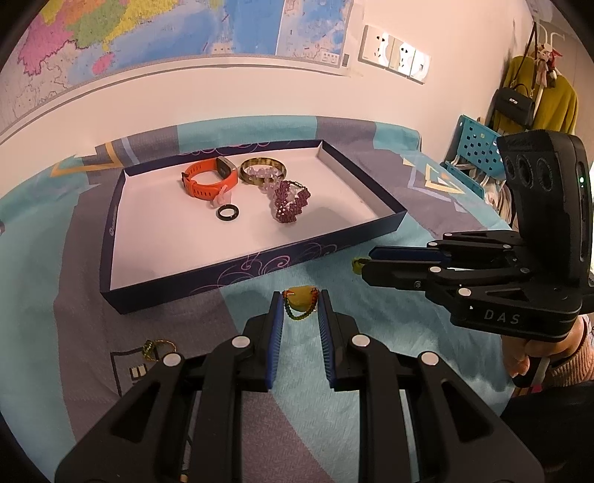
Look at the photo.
Prompt: How much more distant than the spot at pixel <212, 282> is the spot at pixel <163, 220>?
A) 4.6 centimetres
B) 2.5 centimetres
C) 1.4 centimetres
Response: A

Prompt: The spot at pixel <118, 212> closer than 30 centimetres to the lens?
A) No
B) Yes
Response: B

Prompt: Which is the more faraway one, the spot at pixel <485, 310> or the spot at pixel <162, 318>?
A) the spot at pixel <485, 310>
B) the spot at pixel <162, 318>
Response: B

Prompt: How far does the camera sit from the spot at pixel <474, 359>?
A) 31.2 centimetres
B) 14.5 centimetres
C) 66.8 centimetres
Response: B

